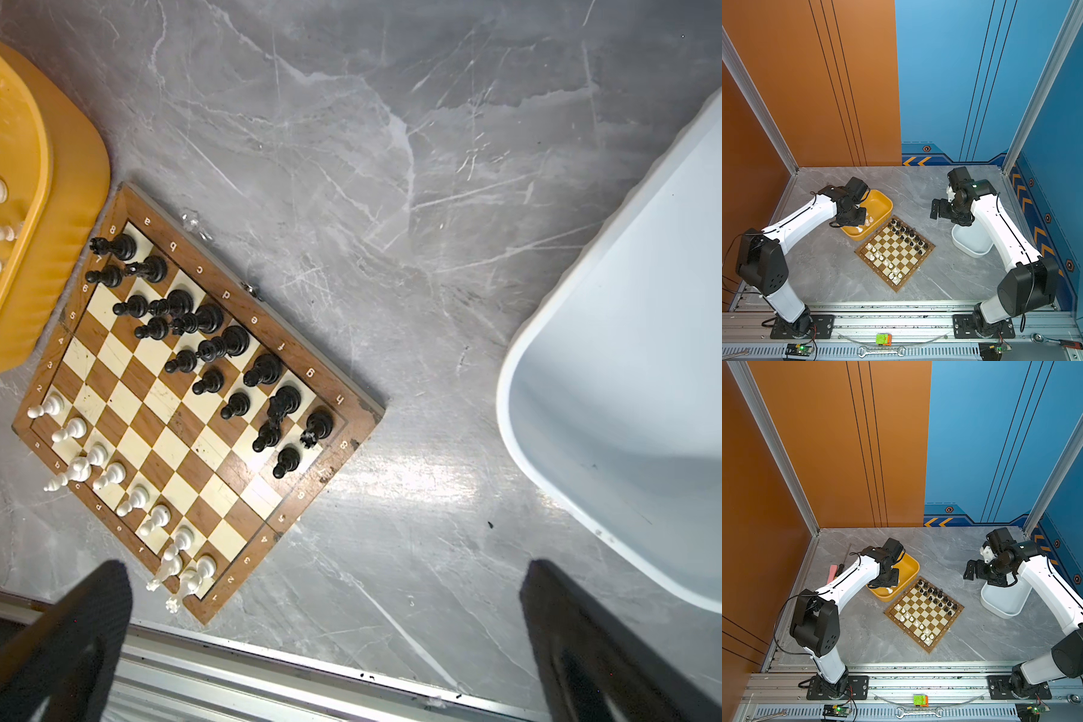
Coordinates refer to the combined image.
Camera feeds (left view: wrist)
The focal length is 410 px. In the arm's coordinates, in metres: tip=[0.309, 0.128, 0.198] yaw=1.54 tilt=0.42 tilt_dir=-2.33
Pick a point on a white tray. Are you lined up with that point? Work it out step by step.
White tray: at (699, 314)
Where the gripper would land: (407, 376)
Offset right in the image ≈ 0.150 m
Offset up in the image ≈ 0.044 m
Image right, in the arm's axes = (cos(yaw), sin(yaw)) = (cos(1.54), sin(1.54)) = (0.031, 1.000)
Image up, in the arm's axes = (-sin(yaw), cos(yaw)) = (-1.000, 0.031)
Move = offset right × image right + offset up × image up = 0.150 × (0.031, 1.000) + 0.044 × (-1.000, 0.031) = (-0.039, 0.151) m
Target = tip + move = (0.309, 0.128) + (-0.039, 0.151) = (0.270, 0.279) m
Length of the move = √((-0.039)² + 0.151²) = 0.156 m
Lined up (within 0.02 m)? 0.156 ≥ 0.02, so no
